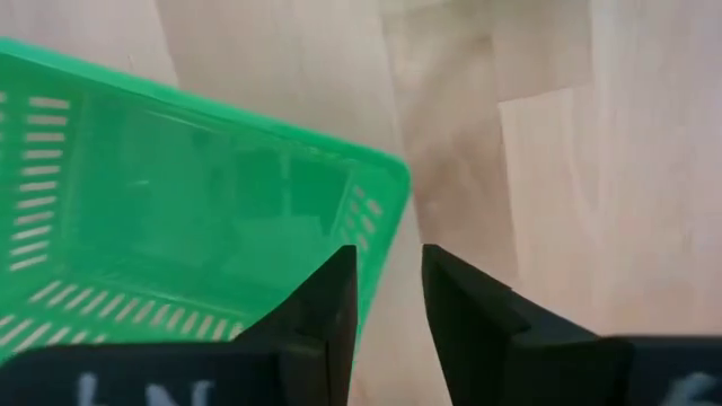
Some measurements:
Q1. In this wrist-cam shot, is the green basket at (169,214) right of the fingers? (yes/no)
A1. No

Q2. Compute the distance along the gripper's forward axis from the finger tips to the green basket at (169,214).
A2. 0.063 meters

